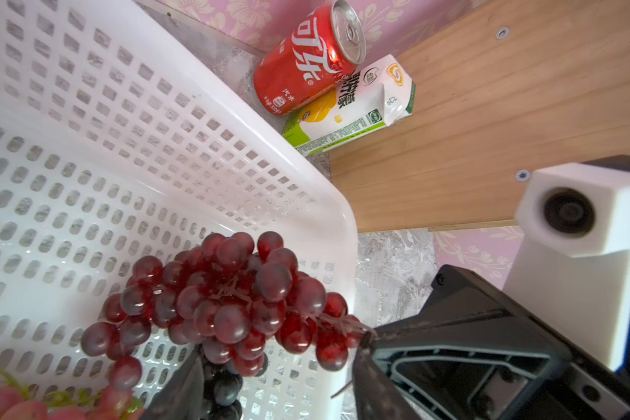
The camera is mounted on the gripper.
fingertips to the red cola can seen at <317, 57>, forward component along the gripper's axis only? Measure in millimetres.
208

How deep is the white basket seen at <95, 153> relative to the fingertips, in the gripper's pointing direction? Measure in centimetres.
12.4

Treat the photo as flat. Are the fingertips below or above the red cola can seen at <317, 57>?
below

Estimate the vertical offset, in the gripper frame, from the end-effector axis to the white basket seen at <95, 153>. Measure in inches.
1.8 up

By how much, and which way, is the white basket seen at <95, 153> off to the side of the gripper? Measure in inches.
5.3 to the left

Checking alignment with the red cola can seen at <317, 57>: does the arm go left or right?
right

